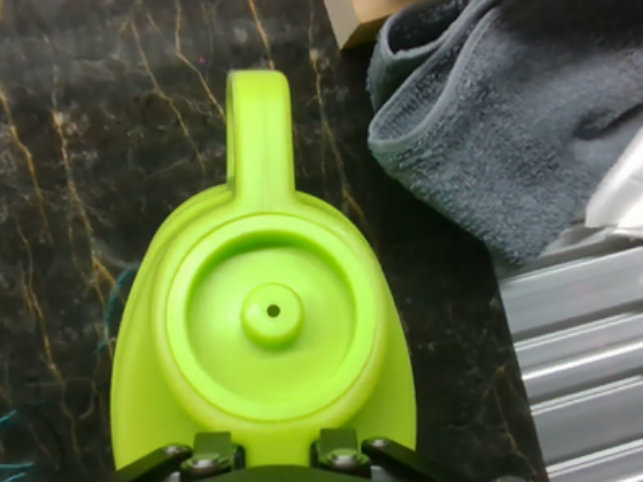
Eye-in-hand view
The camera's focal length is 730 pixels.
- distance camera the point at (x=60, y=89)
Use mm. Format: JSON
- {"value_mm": 395}
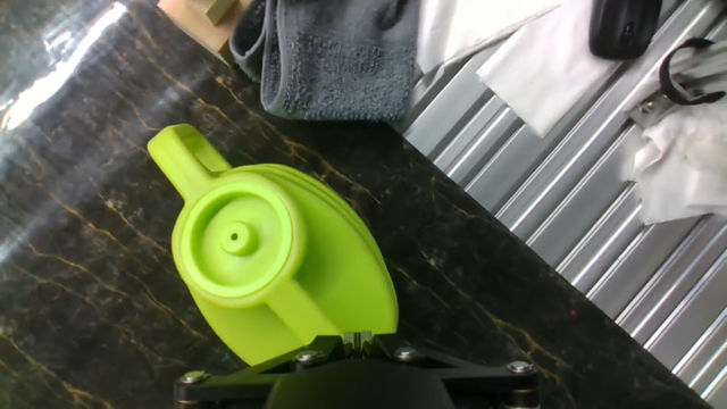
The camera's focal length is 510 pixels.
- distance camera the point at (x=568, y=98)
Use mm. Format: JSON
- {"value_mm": 486}
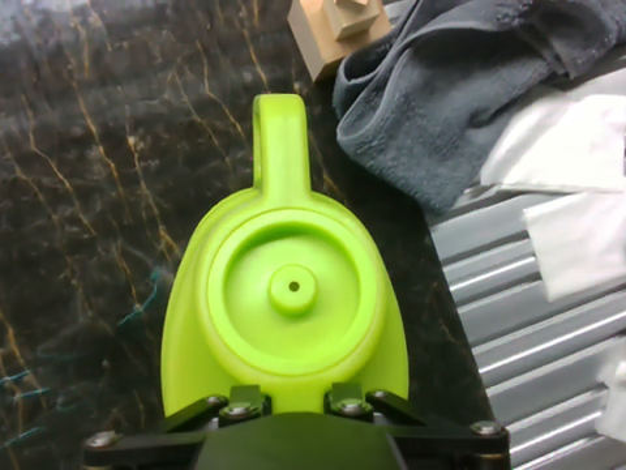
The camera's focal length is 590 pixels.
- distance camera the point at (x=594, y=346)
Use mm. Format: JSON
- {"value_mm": 559}
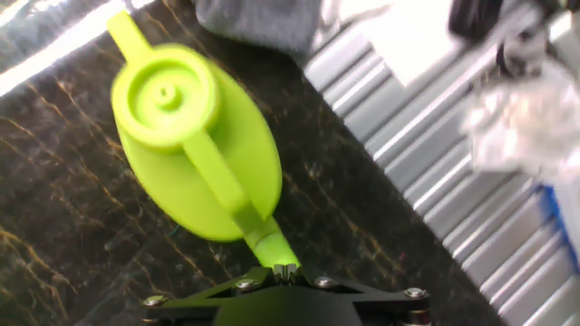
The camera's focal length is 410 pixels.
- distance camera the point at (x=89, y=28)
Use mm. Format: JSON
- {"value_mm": 454}
